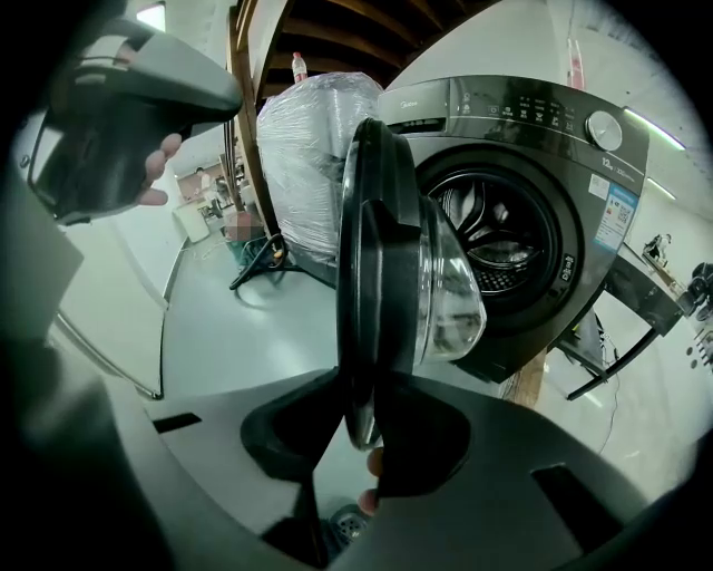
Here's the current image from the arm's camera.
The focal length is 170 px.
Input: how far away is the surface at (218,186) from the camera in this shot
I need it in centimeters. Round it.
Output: 253 cm
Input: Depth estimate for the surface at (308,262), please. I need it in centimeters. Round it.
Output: 102 cm
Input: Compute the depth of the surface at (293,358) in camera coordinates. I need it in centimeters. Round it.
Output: 71 cm
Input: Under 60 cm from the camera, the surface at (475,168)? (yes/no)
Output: yes
